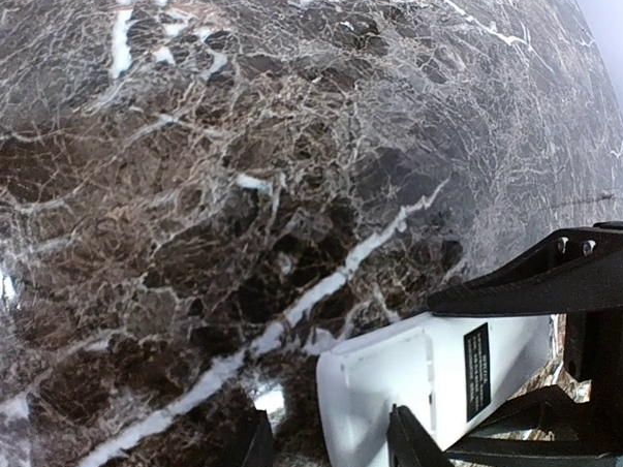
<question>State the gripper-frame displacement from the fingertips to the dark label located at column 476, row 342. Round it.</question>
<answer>Right 0.06 m, up 0.00 m, forward 0.03 m</answer>
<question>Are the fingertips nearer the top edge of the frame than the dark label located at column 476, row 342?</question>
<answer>No</answer>
